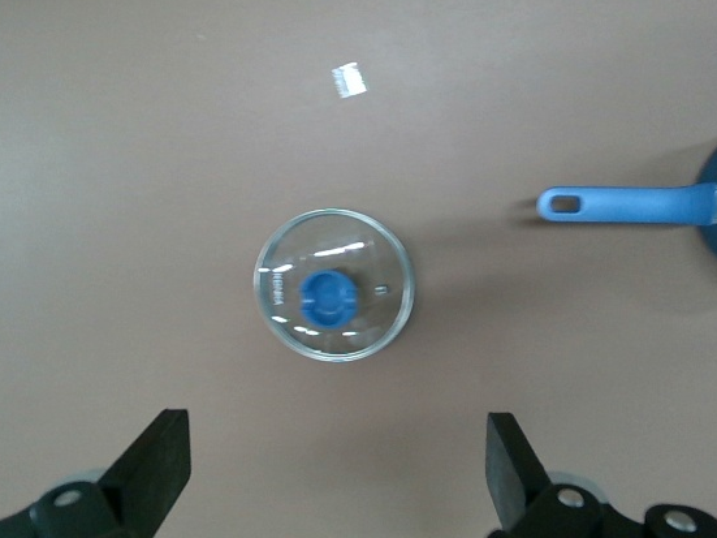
The lateral and vertical move bringing the gripper in line with the blue handle at <702, 205> is 0.297 m right and 0.061 m up.
Measured left/right from the fingertips, the blue knob at <329, 291> sits 0.033 m left.
The remaining forward travel before the fingers are even with the blue knob at <329, 291> is 0.344 m.
